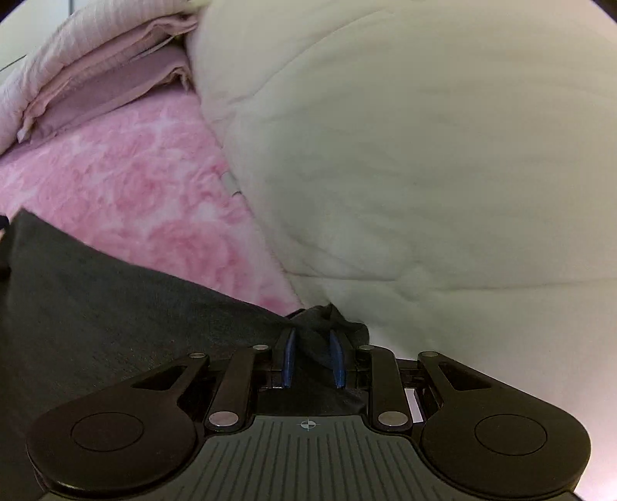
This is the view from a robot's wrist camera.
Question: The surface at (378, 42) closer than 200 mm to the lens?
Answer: yes

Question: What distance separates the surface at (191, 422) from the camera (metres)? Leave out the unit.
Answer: 0.053

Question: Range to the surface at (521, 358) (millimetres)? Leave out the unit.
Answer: 90

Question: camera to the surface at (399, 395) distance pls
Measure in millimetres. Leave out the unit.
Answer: 64

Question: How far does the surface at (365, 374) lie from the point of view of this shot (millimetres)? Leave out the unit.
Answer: 89

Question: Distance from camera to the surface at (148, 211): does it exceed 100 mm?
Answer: yes

